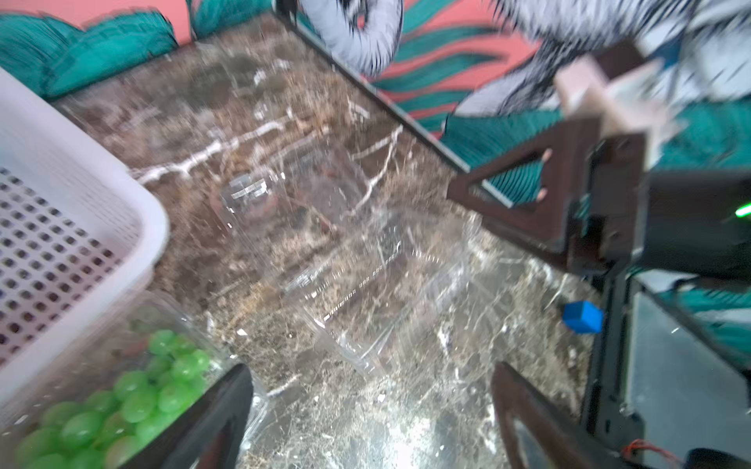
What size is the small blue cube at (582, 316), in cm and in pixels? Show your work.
Physical span ≈ 4.3 cm
Edge pixels: (582, 301), (582, 333)
Apparent span = 333 − 301 = 32 px
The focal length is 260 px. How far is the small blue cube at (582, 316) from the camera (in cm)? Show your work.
Depth = focal length × physical span ÷ apparent span = 260 × 4.3 ÷ 32 = 34.9 cm
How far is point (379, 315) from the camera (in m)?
0.312
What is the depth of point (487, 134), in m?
0.451
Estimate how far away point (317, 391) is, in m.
0.265
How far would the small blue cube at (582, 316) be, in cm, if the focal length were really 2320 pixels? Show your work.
Depth = focal length × physical span ÷ apparent span = 2320 × 4.3 ÷ 32 = 311.8 cm
